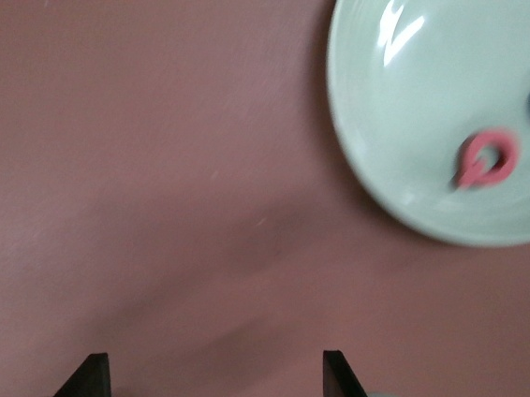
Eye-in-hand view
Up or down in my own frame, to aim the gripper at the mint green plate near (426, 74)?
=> Up
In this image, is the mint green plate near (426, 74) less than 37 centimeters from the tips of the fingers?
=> Yep
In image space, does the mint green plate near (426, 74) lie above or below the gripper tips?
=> Above
